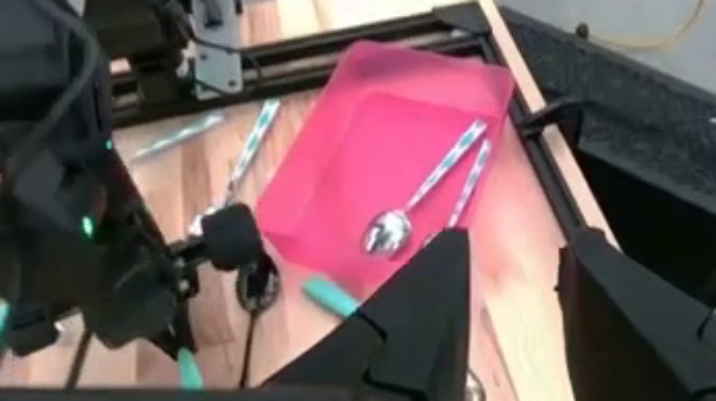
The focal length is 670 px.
* **the surface at <632, 46> depth (from camera):** 196.9 cm.
* **the surface at <632, 46> → the surface at <578, 96> length:** 103.0 cm.
* **the surface at <578, 96> observed depth:** 110.6 cm.
* **the surface at <429, 89> z-depth:** 75.7 cm.
* **the surface at <317, 87> ↔ the surface at <429, 89> distance:** 13.1 cm.
